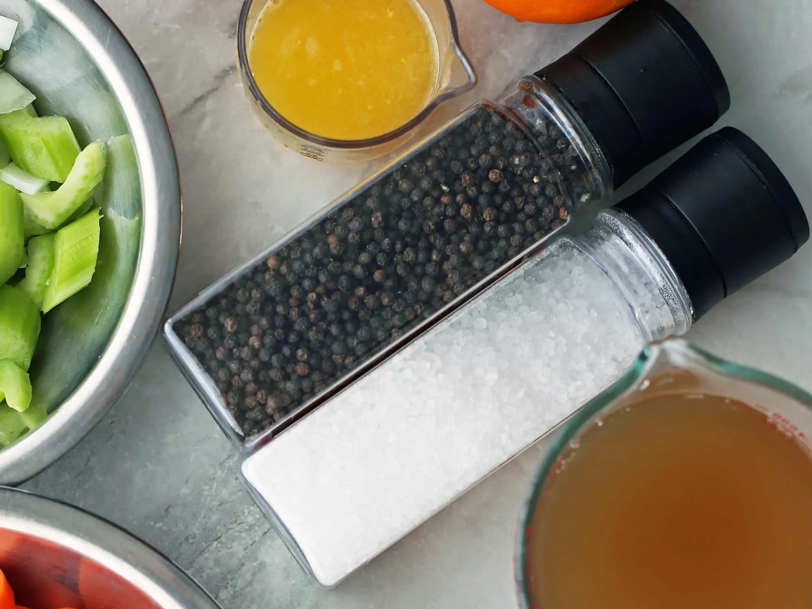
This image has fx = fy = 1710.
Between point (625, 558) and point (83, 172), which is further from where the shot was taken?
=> Point (83, 172)
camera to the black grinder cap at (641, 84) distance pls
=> 52.8 centimeters
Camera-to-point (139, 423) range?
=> 57.2 centimeters
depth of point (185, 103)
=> 57.5 centimeters
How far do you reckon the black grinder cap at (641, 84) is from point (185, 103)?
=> 15.0 centimeters
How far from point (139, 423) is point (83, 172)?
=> 8.9 centimeters
